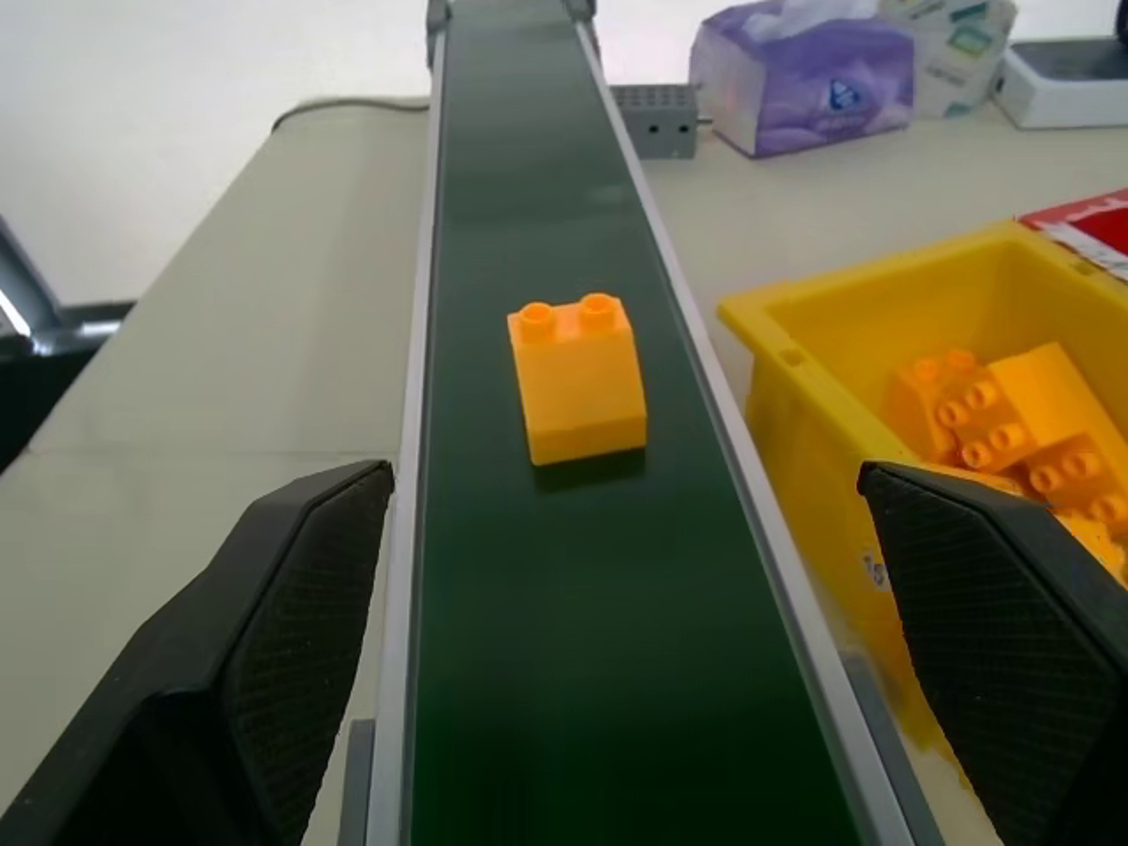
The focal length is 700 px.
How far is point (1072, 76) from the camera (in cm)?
44.5
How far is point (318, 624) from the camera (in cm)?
7.4
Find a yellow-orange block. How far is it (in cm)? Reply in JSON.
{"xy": [577, 376], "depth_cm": 17.2}
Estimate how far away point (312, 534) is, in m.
0.074
